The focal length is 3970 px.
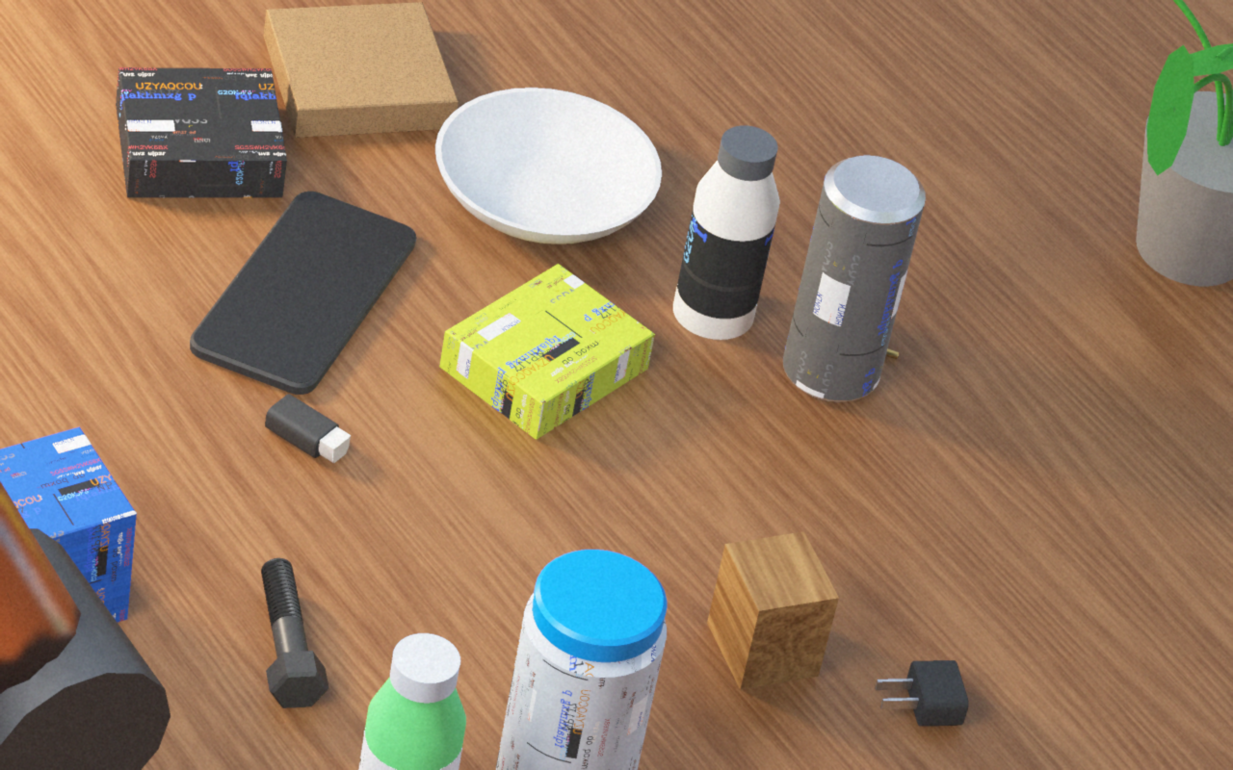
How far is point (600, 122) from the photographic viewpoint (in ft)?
7.315

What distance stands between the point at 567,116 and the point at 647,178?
68mm

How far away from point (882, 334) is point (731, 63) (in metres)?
0.292

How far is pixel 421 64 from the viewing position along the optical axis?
88.43 inches

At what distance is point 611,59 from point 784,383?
281mm

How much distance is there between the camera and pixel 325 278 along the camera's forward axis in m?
2.120

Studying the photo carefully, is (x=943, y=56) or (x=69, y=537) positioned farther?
(x=943, y=56)

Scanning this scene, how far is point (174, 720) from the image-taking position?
1886 millimetres

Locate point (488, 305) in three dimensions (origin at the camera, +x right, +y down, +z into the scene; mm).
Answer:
(-67, -42, 2096)

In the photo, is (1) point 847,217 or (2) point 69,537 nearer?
(2) point 69,537

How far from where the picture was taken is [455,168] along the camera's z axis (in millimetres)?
2193

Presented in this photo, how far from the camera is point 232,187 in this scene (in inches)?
85.19

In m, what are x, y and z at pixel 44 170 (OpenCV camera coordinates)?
(-0.312, -0.117, 2.164)

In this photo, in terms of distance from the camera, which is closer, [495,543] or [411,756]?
[411,756]

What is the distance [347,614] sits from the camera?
1.953 metres

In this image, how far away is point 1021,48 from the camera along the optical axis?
2374mm

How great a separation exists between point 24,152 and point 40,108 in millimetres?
40
